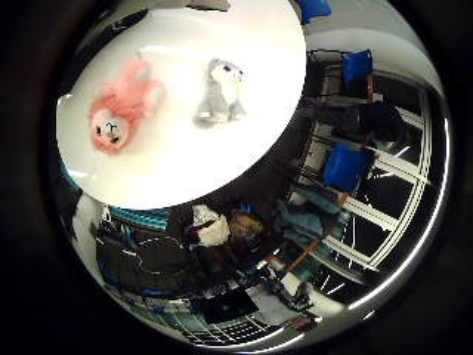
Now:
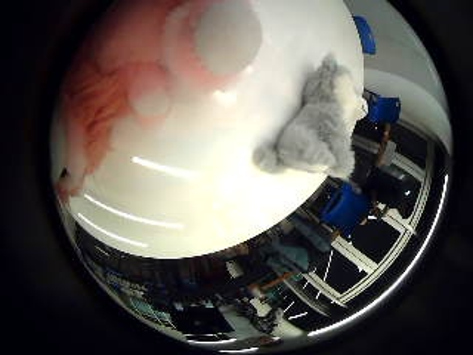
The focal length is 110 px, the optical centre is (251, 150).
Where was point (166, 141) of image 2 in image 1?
[157, 125]
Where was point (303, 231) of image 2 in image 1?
[309, 197]
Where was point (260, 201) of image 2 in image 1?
[213, 150]
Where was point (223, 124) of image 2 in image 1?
[176, 113]
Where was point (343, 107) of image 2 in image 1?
[222, 82]
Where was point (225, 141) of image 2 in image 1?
[178, 119]
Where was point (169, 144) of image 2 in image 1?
[159, 126]
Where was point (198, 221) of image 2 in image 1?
[179, 163]
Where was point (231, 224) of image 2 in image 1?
[200, 166]
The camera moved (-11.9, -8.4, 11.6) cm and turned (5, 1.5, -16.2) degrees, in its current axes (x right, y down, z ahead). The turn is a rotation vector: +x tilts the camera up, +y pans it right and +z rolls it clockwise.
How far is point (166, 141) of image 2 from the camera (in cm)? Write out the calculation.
Same point in image 1: (157, 125)
Lens distortion: too large to triangulate
Depth ≈ 6.9 cm
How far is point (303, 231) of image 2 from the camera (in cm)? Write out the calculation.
Same point in image 1: (309, 197)
Lens distortion: too large to triangulate
Depth ≈ 93.2 cm
